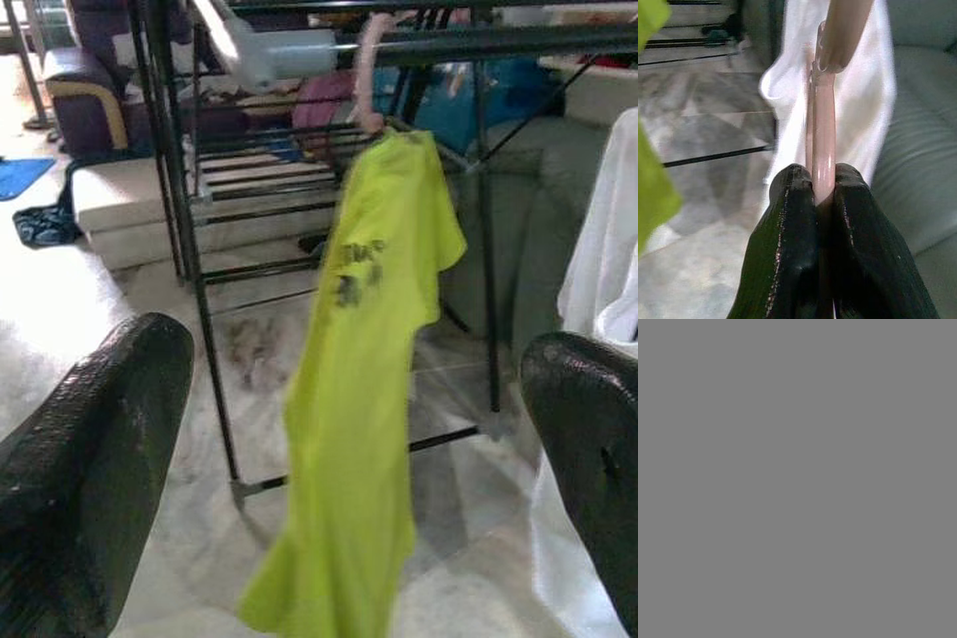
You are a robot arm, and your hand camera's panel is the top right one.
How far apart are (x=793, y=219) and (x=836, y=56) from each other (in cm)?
5.1

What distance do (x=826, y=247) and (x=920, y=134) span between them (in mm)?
543

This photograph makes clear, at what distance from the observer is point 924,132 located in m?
0.56

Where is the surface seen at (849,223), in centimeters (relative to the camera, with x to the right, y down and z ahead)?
(1.2, 1.5, 6.2)

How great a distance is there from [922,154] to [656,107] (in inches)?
38.71

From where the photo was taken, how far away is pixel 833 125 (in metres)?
0.09

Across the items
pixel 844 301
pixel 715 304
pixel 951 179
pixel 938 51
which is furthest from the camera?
pixel 938 51

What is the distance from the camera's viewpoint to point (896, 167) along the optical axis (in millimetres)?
503

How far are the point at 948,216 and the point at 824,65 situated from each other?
43.9 centimetres

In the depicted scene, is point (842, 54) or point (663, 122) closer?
point (842, 54)

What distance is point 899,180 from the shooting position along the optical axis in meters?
0.49

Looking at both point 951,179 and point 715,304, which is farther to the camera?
point 715,304

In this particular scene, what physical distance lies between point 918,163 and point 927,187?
0.05 meters

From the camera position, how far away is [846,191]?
7.2 cm

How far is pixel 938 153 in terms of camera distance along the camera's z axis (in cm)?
52.1

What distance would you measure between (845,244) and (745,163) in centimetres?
89.3

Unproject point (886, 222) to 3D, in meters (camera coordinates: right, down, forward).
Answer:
(0.022, 0.015, 0.066)

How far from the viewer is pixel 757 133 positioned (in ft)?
3.43

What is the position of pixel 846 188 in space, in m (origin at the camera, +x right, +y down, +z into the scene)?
(0.013, 0.008, 0.073)

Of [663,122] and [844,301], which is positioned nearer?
[844,301]

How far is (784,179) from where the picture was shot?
81mm

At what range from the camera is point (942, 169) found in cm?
49.4

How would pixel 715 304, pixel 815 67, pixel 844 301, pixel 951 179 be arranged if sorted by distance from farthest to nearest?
pixel 715 304
pixel 951 179
pixel 815 67
pixel 844 301
